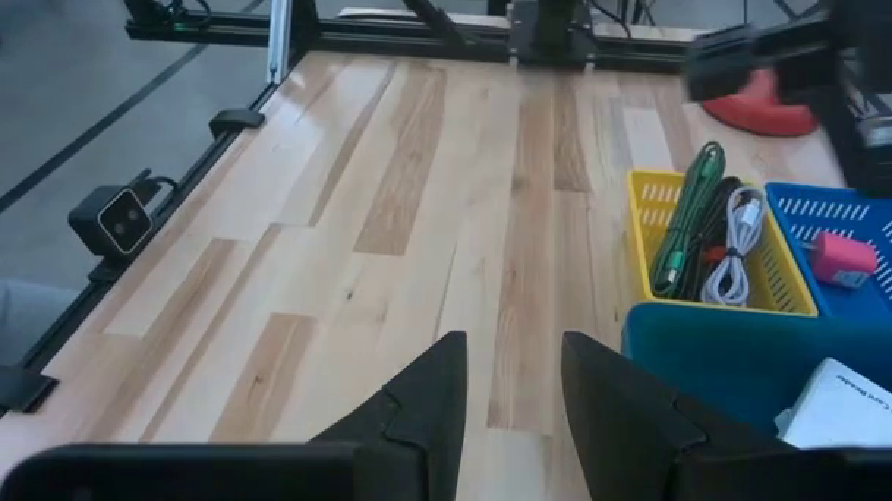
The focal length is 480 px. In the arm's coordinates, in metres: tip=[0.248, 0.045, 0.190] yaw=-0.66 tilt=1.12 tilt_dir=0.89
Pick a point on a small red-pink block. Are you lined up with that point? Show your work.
Small red-pink block: at (842, 260)
Going straight down, the gripper lands: below the picture
Offset right in the picture ~ 0.299 m
Offset up in the picture ~ 0.208 m
Picture right, in the arm's axes = (cos(yaw), sin(yaw)) = (cos(-0.66), sin(-0.66)) = (0.790, -0.613)
Picture up, in the arm's axes = (-sin(yaw), cos(yaw)) = (0.613, 0.790)
Move = offset right * picture right + offset up * picture up = 0.299 * (0.790, -0.613) + 0.208 * (0.613, 0.790) = (0.364, -0.019) m
New position = tip + move = (0.248, 0.045) + (0.364, -0.019) = (0.612, 0.026) m
Length of the move = sqrt(0.364**2 + (-0.019)**2) = 0.364 m
Lined up (within 0.02 m)? 0.364 >= 0.02, so no
